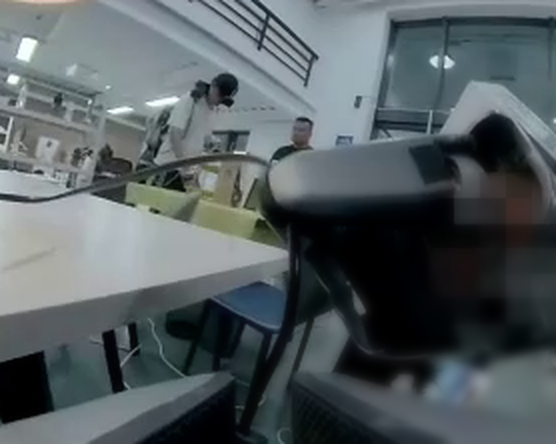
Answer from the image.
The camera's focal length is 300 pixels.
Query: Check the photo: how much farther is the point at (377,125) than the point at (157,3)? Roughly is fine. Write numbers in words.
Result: Seven feet
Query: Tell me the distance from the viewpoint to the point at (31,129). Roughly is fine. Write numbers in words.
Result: Eight feet
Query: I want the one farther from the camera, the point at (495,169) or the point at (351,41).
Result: The point at (351,41)
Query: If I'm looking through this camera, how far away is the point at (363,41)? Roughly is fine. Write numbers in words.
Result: Fifteen feet
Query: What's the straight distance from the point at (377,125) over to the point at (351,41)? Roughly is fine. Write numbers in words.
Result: Five feet
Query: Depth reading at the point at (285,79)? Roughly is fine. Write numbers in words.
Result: Fifteen feet
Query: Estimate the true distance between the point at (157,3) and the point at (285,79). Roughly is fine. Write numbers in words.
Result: Eight feet
